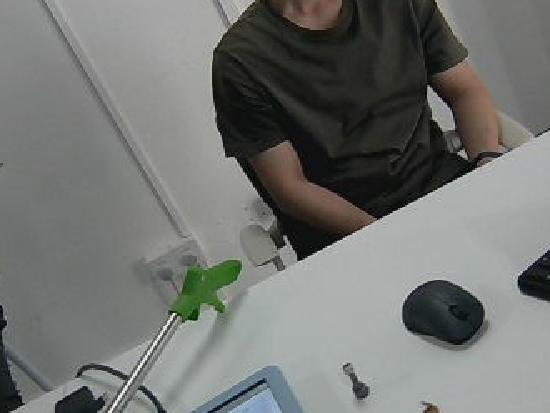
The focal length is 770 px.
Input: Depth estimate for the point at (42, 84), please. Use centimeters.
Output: About 216.0 centimeters.
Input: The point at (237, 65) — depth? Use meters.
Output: Roughly 1.455 meters from the viewpoint.
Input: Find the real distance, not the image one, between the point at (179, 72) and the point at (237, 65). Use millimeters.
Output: Roughly 808 millimeters in a straight line.
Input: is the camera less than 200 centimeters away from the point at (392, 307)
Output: yes
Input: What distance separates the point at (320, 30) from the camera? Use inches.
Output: About 58.2 inches from the camera.
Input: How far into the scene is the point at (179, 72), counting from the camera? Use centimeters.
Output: The point at (179, 72) sits about 222.7 centimeters away.
